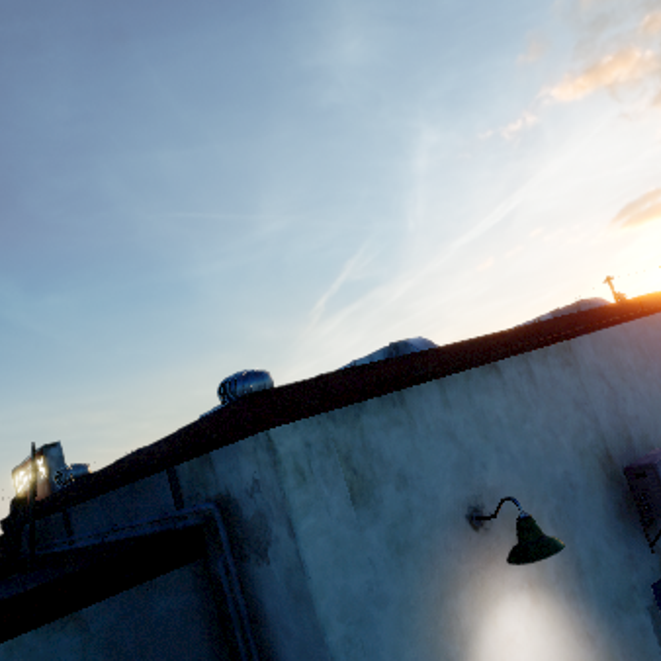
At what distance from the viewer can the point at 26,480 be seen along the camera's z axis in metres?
21.5

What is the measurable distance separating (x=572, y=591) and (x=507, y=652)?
0.97 meters

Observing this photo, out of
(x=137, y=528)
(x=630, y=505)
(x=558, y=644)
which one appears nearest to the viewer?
(x=558, y=644)

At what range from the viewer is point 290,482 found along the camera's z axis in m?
4.39

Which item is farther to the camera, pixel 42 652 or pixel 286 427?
pixel 42 652

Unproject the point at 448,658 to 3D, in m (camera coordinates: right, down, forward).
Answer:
(0.89, 2.41, 4.62)

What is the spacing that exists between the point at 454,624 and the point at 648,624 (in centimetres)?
253

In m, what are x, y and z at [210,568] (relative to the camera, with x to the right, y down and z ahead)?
(-0.97, 2.00, 5.52)

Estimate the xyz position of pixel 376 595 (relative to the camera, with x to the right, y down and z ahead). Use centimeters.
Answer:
(35, 186, 447)

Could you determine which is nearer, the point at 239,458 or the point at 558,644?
the point at 239,458

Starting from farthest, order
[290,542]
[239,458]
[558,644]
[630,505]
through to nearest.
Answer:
1. [630,505]
2. [558,644]
3. [239,458]
4. [290,542]

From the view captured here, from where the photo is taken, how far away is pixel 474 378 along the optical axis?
5629 millimetres

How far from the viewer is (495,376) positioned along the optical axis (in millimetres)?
5790

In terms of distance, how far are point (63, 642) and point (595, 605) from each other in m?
4.39

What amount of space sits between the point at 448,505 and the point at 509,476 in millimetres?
795

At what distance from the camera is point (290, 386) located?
14.8 ft

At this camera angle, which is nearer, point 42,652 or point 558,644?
point 42,652

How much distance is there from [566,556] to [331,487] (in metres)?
2.56

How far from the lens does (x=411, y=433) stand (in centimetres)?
506

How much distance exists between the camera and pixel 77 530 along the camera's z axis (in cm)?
889

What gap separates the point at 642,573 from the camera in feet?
19.9

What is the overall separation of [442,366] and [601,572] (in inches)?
101

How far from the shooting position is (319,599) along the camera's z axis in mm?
4249
